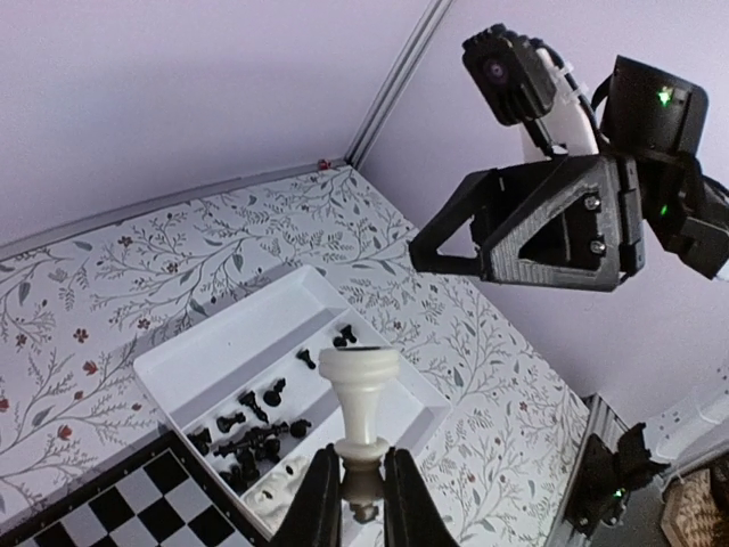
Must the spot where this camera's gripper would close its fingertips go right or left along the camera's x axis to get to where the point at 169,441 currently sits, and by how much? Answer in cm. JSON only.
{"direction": "left", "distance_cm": 17.6}

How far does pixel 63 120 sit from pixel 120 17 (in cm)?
12.7

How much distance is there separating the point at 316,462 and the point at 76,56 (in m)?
0.427

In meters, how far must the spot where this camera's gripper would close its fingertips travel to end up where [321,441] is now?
0.325

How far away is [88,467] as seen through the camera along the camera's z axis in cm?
25.9

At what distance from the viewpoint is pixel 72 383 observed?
298mm

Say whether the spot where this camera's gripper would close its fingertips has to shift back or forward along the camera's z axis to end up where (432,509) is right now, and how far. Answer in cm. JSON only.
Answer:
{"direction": "back", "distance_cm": 2.9}

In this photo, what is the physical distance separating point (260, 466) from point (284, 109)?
0.516 m

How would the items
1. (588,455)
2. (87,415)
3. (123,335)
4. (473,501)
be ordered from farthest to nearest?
(588,455)
(473,501)
(123,335)
(87,415)

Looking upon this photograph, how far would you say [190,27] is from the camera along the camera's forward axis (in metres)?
0.358

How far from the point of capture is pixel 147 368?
0.345 meters

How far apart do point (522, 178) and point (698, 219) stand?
0.465ft

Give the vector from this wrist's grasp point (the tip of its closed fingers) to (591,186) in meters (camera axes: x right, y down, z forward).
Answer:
(0.104, -0.089, 0.060)

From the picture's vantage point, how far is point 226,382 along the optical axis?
382mm

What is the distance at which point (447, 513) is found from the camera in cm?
38.6

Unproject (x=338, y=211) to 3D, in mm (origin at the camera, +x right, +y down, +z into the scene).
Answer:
(-40, -100, 676)

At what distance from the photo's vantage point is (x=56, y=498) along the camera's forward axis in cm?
22.4

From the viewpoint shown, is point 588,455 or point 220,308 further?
point 588,455

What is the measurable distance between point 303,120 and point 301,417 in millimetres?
490

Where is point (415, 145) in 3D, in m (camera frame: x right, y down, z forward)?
(0.110, -0.253, 0.769)

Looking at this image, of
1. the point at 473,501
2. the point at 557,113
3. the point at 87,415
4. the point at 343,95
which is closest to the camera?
the point at 557,113

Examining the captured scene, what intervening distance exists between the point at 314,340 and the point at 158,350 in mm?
192

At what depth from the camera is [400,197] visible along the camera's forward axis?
83.0 cm

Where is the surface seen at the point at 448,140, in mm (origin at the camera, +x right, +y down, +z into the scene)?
(170, -250, 722)

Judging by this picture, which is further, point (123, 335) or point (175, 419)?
point (123, 335)

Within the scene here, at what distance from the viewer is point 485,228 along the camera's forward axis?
22.2 centimetres

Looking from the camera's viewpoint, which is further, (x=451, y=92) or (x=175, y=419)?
(x=451, y=92)
